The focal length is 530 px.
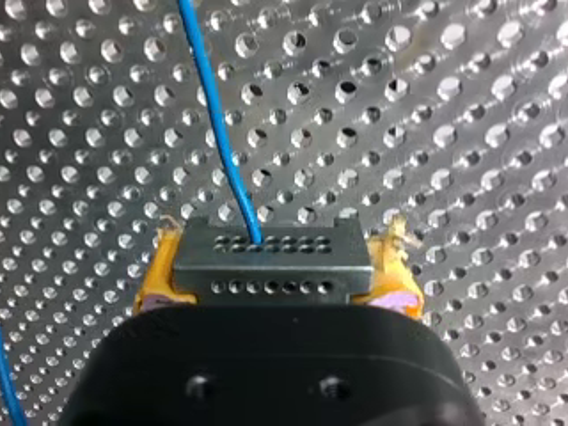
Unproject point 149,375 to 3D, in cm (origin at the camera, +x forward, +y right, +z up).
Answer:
(7.3, -1.9, -2.3)

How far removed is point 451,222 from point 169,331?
18.7 centimetres

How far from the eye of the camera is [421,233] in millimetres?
249

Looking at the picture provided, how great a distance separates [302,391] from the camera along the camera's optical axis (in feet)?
0.233

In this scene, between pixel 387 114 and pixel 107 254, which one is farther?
pixel 107 254

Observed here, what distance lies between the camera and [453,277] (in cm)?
25.8

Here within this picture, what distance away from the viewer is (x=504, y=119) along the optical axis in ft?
0.702

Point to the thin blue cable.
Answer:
[219,116]

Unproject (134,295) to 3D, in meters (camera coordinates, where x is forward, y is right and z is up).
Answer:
(0.307, -0.087, -0.048)

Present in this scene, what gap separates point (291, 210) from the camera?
255mm

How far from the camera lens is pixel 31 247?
0.302m

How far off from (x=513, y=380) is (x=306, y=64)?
0.199 m

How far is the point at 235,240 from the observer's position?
0.414 feet

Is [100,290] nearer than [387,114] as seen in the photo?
No

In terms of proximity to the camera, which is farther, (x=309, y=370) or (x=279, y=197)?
(x=279, y=197)

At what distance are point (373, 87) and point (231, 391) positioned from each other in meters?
0.169

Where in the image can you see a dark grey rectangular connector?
(268,258)

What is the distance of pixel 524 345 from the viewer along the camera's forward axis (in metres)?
0.271

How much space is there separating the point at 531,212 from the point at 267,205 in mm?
117
